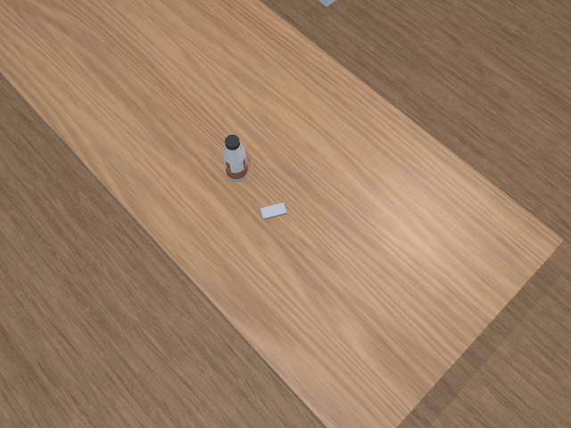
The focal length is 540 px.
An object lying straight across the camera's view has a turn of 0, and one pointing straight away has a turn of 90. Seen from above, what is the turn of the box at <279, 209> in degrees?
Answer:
about 15°
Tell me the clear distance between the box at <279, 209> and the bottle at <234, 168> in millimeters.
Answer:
about 82 mm
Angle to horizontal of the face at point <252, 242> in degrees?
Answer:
about 0°
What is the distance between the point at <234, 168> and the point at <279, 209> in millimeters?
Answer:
about 133 mm
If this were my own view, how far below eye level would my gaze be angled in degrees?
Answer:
about 64°
